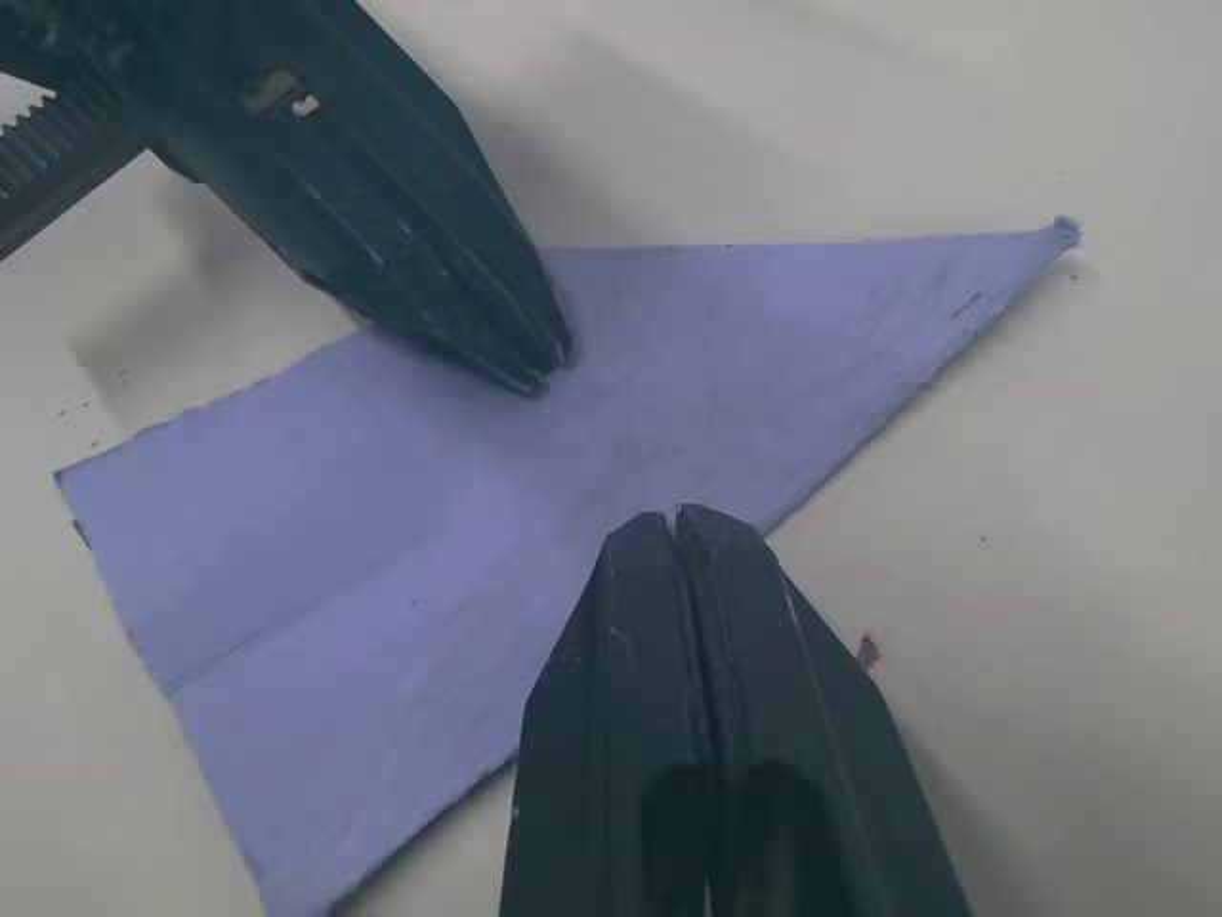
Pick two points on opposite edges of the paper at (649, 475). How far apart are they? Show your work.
Physical size ≈ 13.2 cm
Opposite edges: (173, 702), (1009, 304)
Size in the image = √((1009 − 173)² + (702 − 304)²) = 926 px
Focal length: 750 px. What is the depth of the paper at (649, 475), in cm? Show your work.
Depth = focal length × physical size / size in the image = 750 × 13.2 / 926 = 10.7 cm
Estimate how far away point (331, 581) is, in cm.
10.7
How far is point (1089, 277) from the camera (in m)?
0.112
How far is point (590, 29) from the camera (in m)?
0.171
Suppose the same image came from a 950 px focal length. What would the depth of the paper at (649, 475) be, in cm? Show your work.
Depth = focal length × physical size / size in the image = 950 × 13.2 / 926 = 13.5 cm
